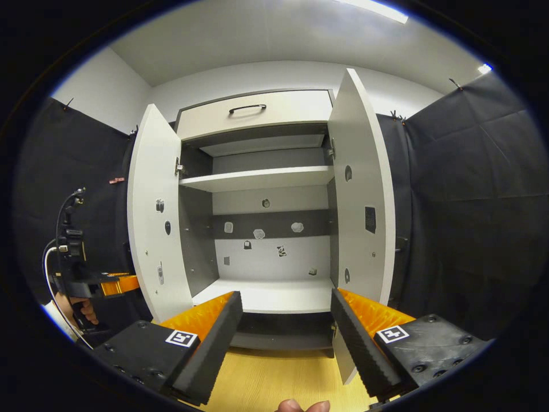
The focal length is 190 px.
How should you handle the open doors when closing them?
Push them gently, keeping fingers clear.
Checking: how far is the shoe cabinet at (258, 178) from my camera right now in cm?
approx. 53.7 cm
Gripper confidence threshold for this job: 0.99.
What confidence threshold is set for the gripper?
It is set to 0.99.
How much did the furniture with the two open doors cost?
I can't tell its price from the photo.
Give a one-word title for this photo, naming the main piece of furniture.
Cabinet
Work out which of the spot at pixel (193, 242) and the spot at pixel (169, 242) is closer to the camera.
the spot at pixel (169, 242)
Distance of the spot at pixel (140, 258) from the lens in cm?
approx. 27.7 cm
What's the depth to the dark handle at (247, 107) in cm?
approx. 45.8 cm
